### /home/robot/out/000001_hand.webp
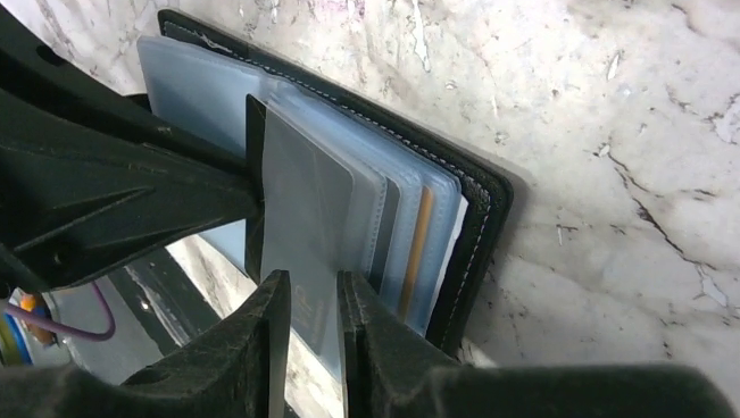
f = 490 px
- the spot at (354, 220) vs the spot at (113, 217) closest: spot at (354, 220)
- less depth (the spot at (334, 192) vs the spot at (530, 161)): spot at (530, 161)
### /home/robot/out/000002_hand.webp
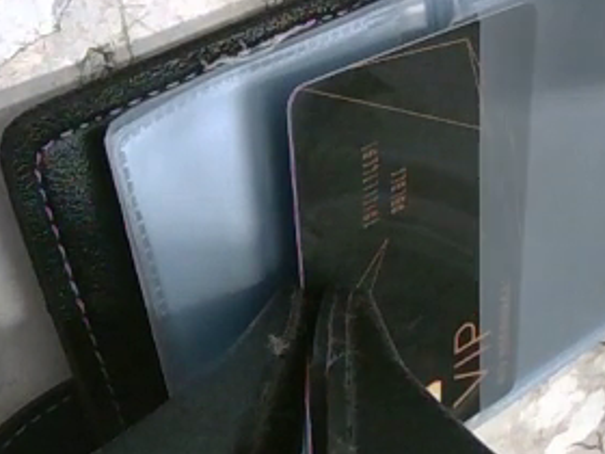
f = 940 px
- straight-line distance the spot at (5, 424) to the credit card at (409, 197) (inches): 3
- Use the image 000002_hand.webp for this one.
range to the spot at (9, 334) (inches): 5
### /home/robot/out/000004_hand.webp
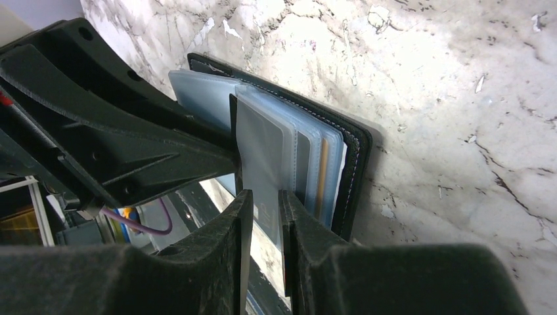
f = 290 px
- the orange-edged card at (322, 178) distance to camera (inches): 5
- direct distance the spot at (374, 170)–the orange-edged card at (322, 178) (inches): 1
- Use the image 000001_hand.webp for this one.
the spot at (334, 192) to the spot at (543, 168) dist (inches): 2
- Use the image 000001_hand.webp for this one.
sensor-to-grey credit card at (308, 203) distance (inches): 6
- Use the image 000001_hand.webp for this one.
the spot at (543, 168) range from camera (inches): 4
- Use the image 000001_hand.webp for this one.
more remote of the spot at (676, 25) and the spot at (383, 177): spot at (383, 177)
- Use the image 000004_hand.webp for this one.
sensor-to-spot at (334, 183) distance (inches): 5
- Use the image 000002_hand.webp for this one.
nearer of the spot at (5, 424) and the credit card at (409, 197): spot at (5, 424)
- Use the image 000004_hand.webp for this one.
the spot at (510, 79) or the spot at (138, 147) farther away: spot at (138, 147)
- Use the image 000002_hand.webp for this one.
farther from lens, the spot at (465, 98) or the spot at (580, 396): spot at (580, 396)
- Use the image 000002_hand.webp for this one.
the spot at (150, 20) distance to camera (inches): 5
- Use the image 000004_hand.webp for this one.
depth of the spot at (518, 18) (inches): 3
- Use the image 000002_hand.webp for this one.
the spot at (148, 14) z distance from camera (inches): 5
